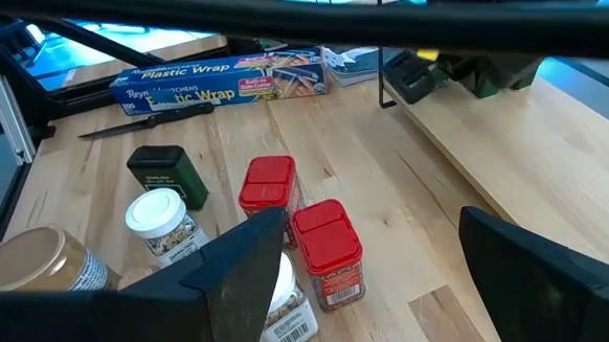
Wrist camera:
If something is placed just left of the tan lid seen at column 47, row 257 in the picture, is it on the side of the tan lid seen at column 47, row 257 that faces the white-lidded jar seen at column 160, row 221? no
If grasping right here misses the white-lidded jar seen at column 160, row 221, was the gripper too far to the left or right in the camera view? right
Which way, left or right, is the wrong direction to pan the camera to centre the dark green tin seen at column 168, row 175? right
